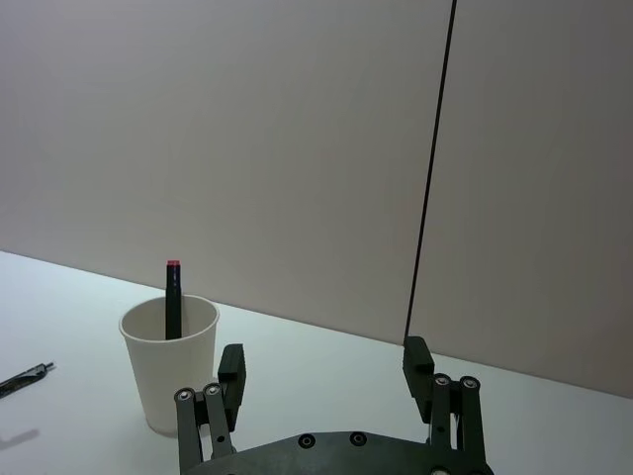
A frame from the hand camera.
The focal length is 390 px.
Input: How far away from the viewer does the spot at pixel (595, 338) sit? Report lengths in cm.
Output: 43.9 cm or so.
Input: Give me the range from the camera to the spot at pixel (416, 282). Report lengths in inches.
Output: It's 19.7 in away.
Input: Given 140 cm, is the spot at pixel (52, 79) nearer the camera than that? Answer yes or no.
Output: yes
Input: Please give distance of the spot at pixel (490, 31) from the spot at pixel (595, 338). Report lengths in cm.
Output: approx 35.7 cm
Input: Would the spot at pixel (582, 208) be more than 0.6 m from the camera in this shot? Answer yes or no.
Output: no
